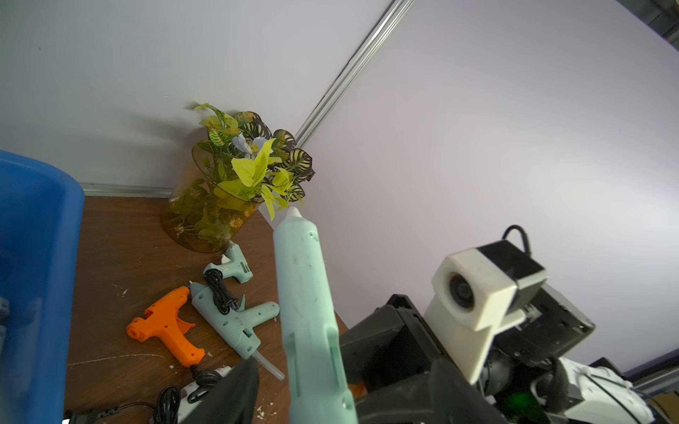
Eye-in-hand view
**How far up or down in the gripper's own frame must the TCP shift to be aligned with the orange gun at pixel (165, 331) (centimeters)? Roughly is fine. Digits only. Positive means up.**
-20

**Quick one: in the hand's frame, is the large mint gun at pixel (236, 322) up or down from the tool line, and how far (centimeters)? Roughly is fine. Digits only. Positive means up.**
-24

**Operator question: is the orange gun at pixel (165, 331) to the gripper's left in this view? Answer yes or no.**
Yes.

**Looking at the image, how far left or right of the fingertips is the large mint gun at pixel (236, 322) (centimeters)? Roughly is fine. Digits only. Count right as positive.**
-19

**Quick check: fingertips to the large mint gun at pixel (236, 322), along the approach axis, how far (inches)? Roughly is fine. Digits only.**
10

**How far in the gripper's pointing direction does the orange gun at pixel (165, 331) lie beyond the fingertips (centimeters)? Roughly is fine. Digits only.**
19

